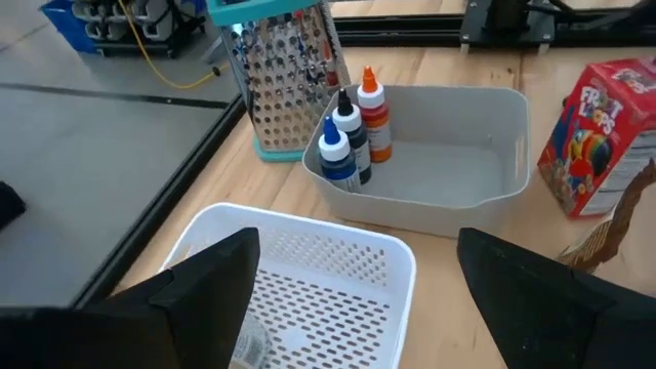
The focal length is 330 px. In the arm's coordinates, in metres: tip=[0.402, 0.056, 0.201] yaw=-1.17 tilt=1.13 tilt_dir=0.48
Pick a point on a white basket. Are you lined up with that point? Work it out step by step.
White basket: at (306, 297)
Where the gripper would land if lowered straight down: below the picture
Offset right in the picture: about -0.071 m
Offset up in the picture: about 0.082 m
Picture right, in the arm's axes = (cos(yaw), sin(yaw)) = (cos(-1.17), sin(-1.17)) = (0.390, -0.921)
Picture up, in the arm's axes = (-sin(yaw), cos(yaw)) = (0.921, 0.390)
Move = offset right * picture right + offset up * picture up = -0.071 * (0.390, -0.921) + 0.082 * (0.921, 0.390) = (0.048, 0.097) m
Goal = tip + move = (0.402, 0.056) + (0.048, 0.097) = (0.450, 0.153) m
Distance to move = sqrt(0.048^2 + 0.097^2) = 0.108 m
Lined up (within 0.02 m)? 0.108 >= 0.02, so no
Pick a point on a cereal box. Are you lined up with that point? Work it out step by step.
Cereal box: at (601, 138)
Where the gripper would land if lowered straight down: below the picture
Offset right in the picture: about 0.190 m
Offset up in the picture: about 0.148 m
Picture right, in the arm's axes = (cos(yaw), sin(yaw)) = (cos(-1.17), sin(-1.17)) = (0.390, -0.921)
Picture up, in the arm's axes = (-sin(yaw), cos(yaw)) = (0.921, 0.390)
Move = offset right * picture right + offset up * picture up = 0.190 * (0.390, -0.921) + 0.148 * (0.921, 0.390) = (0.210, -0.117) m
Goal = tip + move = (0.402, 0.056) + (0.210, -0.117) = (0.612, -0.061) m
Distance to move = sqrt(0.210^2 + (-0.117)^2) = 0.240 m
Lined up (within 0.02 m)? 0.240 >= 0.02, so no
